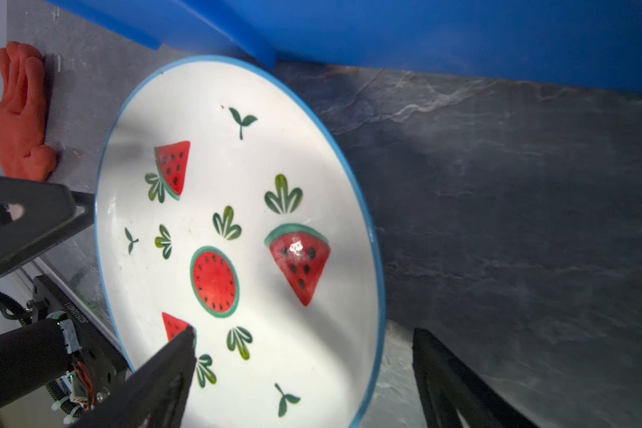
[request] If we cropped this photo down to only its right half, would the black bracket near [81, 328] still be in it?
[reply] no
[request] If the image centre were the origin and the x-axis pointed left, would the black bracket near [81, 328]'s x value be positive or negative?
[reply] positive
